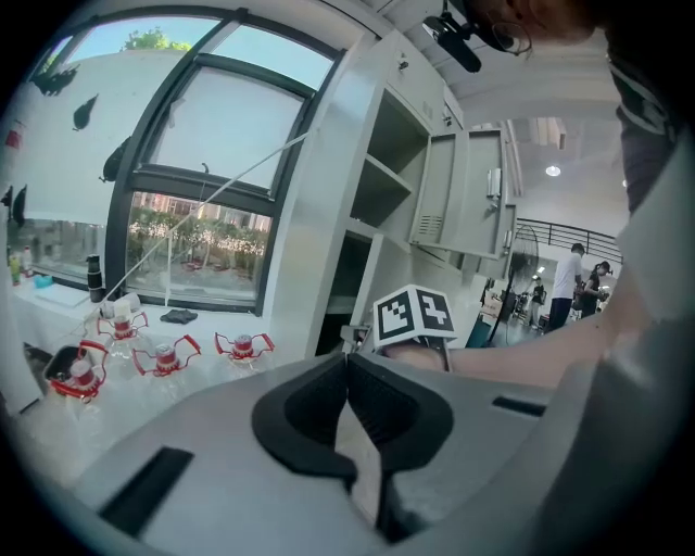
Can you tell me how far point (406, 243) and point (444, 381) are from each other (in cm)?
46.4

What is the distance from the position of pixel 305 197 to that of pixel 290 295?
0.35 m

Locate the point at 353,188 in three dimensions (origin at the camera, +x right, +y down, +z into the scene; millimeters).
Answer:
(14, -192, 339)

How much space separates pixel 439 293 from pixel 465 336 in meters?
1.22

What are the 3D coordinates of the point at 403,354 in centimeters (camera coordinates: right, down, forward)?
(6.5, 9.3, 17.4)

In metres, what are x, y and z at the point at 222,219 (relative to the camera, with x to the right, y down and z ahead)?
(-0.693, -0.303, 0.755)

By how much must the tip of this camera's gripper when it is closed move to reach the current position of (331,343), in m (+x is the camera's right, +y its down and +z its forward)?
(-0.065, 0.199, 0.458)

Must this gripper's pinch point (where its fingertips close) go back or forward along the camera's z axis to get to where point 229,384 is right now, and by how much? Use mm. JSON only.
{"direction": "back", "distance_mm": 51}

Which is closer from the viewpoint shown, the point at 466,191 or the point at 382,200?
the point at 466,191

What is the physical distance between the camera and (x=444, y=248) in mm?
411

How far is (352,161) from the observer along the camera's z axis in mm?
321

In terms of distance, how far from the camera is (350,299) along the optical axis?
0.58m

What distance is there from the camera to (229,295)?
0.88 meters

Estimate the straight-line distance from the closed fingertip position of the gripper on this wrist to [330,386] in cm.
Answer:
3.4

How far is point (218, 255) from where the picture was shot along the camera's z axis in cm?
79.1

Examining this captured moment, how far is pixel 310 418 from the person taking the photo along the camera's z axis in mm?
65

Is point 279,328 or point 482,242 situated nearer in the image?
point 482,242

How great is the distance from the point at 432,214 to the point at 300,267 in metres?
0.43

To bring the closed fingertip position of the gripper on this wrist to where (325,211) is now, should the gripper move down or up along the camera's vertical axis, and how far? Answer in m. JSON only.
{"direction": "up", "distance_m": 0.211}

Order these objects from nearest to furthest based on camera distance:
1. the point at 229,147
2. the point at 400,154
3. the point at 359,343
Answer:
the point at 359,343 → the point at 400,154 → the point at 229,147

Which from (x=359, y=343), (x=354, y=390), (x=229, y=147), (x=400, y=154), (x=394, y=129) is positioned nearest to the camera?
(x=354, y=390)

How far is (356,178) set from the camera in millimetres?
337

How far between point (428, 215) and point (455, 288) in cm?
57.7

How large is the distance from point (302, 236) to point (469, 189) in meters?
0.52

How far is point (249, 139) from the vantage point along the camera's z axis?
70.2 centimetres

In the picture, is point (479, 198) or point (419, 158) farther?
point (419, 158)

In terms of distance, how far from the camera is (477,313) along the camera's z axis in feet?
3.56
